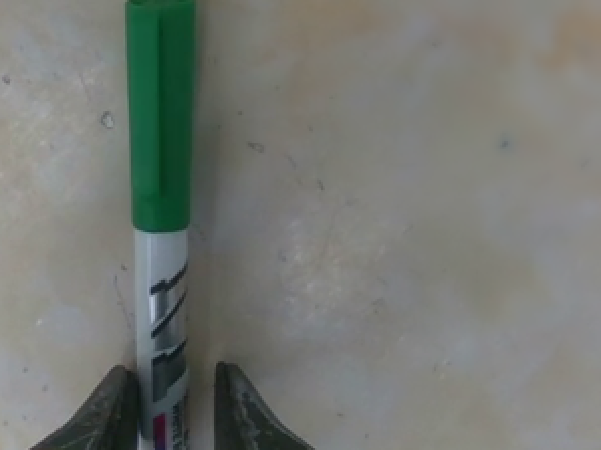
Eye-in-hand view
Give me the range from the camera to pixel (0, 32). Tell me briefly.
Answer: It's roughly 12.7 cm from the lens.
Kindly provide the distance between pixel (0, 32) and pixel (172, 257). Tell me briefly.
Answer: 5.2 cm or so.
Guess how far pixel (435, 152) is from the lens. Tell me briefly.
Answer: 14.4 cm.
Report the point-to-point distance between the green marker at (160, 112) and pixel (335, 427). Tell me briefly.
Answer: 7.7 cm
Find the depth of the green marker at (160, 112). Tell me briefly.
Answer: It's roughly 12.7 cm from the lens.
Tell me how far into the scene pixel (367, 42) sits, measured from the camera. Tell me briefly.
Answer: Around 13.8 cm.
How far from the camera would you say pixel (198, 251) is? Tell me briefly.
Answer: Looks like 14.1 cm.
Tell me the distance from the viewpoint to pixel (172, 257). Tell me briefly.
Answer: The camera is 13.6 cm from pixel (172, 257).
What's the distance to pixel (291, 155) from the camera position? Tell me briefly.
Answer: Its depth is about 14.0 cm.
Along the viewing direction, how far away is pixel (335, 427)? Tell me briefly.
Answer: It's roughly 15.5 cm from the lens.
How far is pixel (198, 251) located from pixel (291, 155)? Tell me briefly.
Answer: Approximately 2.6 cm.
